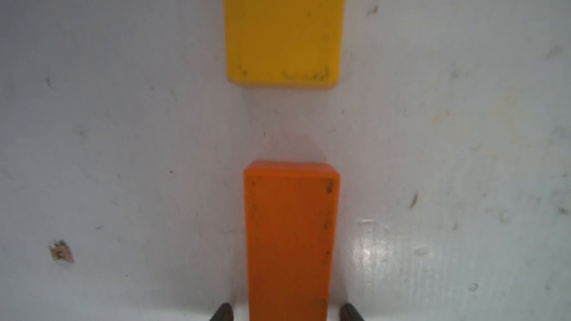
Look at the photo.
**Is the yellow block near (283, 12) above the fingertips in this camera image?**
Yep.

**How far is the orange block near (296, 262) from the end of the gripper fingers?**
Approx. 3.7 cm.

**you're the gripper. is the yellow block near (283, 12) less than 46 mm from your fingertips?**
Nope.

